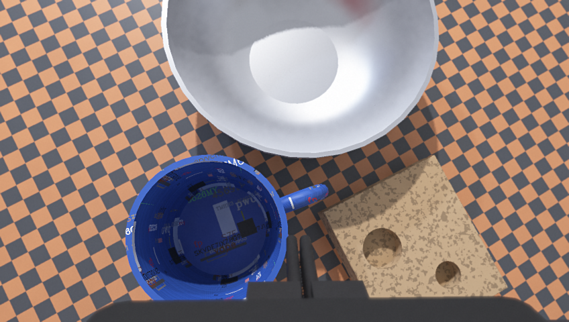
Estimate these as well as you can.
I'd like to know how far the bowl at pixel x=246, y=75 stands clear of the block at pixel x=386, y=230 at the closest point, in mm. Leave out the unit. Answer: 36
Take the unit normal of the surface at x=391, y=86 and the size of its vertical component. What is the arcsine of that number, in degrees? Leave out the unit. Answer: 32
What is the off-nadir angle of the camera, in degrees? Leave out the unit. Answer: 10
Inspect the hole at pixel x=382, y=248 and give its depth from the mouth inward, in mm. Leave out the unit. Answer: 13
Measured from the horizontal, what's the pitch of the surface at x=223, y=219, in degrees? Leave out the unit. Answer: 0
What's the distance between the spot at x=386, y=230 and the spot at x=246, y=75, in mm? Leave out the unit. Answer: 163
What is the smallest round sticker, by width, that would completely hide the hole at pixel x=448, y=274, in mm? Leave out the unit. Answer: 19
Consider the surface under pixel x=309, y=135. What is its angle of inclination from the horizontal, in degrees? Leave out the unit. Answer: 46
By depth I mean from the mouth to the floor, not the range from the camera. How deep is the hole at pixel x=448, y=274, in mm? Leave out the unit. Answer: 14
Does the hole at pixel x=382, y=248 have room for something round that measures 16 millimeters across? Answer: Yes
